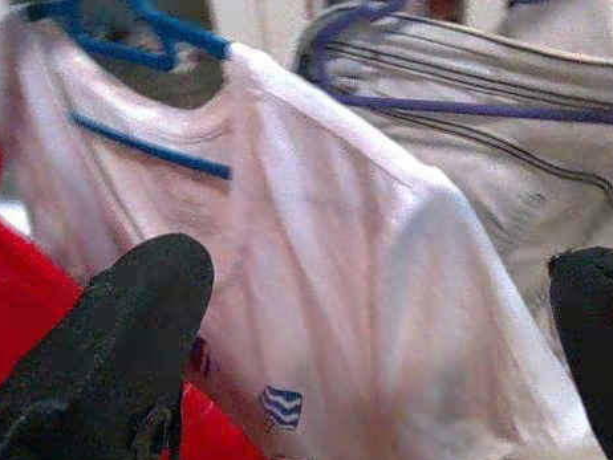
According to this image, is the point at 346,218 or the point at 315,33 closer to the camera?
the point at 346,218

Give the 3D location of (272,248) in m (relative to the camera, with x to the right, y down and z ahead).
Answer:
(-0.018, 0.010, 0.303)

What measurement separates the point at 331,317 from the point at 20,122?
10.30 inches

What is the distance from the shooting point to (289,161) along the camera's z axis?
0.842 feet

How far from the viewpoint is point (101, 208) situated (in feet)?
1.312

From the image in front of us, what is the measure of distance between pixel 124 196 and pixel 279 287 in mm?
131

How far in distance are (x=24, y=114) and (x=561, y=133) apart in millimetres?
356

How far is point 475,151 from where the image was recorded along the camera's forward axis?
366 millimetres

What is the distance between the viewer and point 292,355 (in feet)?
1.154

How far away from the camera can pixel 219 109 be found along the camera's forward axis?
275 millimetres

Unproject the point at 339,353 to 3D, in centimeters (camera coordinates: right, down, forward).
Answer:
(1.9, 7.2, 31.7)

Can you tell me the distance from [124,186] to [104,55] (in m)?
0.086

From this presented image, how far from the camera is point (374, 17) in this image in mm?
344

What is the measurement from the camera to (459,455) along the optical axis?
311 millimetres

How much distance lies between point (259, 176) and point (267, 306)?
0.318 feet

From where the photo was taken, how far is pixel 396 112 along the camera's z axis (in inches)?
14.86

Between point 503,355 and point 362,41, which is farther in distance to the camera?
point 362,41

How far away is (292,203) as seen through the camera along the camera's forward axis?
27.0cm

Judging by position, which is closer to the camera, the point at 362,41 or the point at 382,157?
the point at 382,157

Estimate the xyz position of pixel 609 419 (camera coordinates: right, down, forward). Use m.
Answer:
(0.045, 0.028, 0.079)

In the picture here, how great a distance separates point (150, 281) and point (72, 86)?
30.5cm
